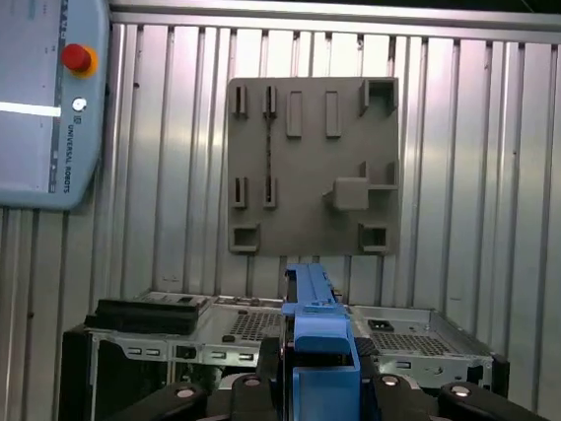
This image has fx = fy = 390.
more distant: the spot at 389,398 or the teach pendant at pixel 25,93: the teach pendant at pixel 25,93
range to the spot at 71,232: 50.1 cm
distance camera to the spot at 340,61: 48.2 cm
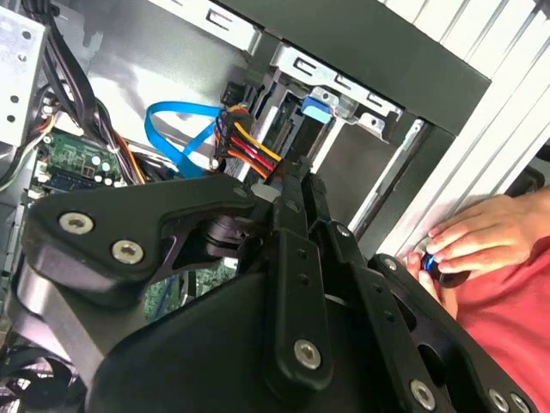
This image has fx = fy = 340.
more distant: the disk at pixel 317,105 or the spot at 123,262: the disk at pixel 317,105
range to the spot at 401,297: 11.1 cm
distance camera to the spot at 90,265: 6.5 cm
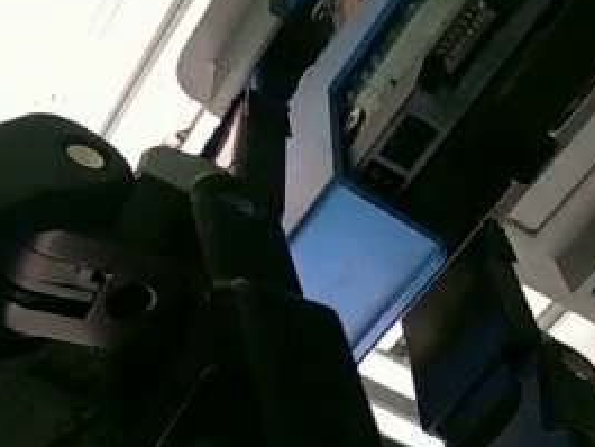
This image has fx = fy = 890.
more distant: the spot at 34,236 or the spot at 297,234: the spot at 297,234
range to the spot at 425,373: 14.3 cm
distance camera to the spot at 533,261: 31.3 cm
